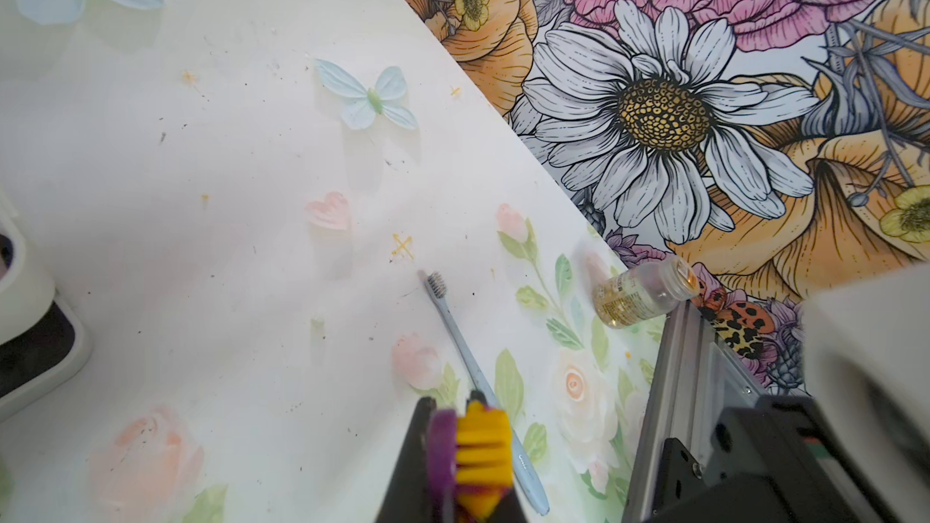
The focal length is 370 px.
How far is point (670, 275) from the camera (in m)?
0.364
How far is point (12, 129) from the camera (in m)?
0.222
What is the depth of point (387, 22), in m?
0.473
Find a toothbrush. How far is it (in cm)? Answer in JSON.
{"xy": [434, 284], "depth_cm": 31.3}
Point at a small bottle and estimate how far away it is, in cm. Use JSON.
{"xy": [644, 293], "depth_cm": 38.1}
